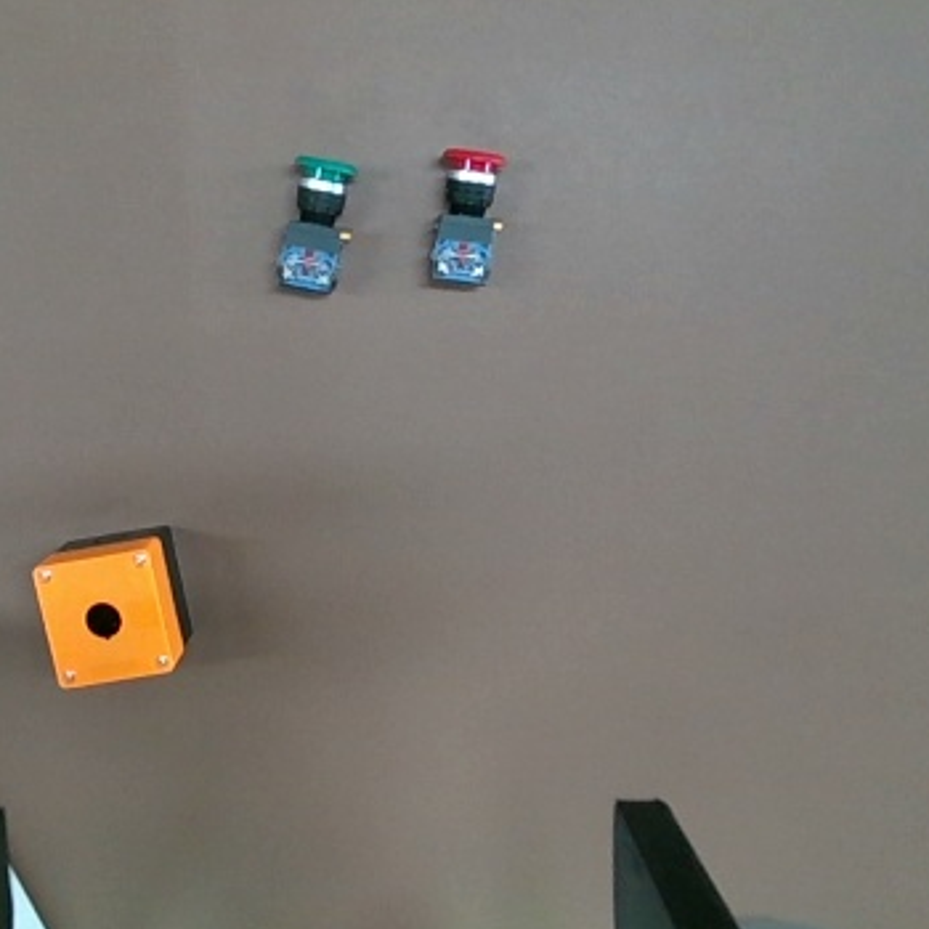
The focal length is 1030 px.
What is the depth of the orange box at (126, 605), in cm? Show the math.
True size ≈ 8.3 cm
Opposite edges: (42, 623), (180, 595)
Size in the image = √((180 − 42)² + (623 − 595)²) = 141 px
Distance from the camera = focal length × true size ÷ size in the image = 1030 × 8.3 ÷ 141 = 60.6 cm
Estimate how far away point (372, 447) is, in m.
0.660
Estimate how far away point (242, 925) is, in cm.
71.7
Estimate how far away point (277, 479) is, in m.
0.664
